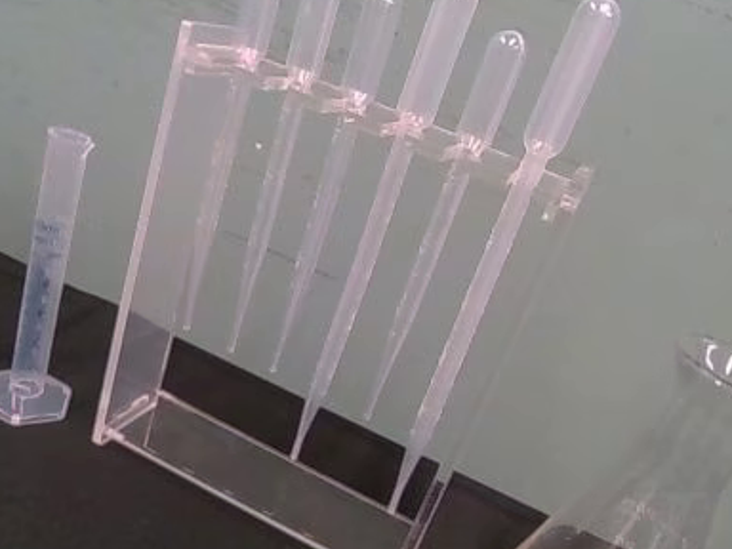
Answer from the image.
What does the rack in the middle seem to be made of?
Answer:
Clear plastic
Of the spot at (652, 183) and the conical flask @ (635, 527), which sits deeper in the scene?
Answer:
The spot at (652, 183)
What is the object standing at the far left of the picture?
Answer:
It is a small graduated measuring cylinder.
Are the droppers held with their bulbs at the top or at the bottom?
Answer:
They are held with their bulbs at the top and their tips pointing down.
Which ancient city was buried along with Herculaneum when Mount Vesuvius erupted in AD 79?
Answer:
Pompeii was buried in that eruption.
